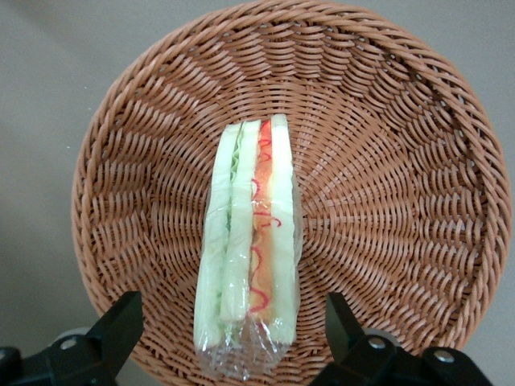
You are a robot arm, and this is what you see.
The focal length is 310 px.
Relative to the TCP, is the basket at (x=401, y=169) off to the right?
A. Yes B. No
A
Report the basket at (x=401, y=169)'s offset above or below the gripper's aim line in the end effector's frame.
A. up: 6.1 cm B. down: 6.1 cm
A
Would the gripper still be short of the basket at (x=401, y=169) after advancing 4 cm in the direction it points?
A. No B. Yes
B
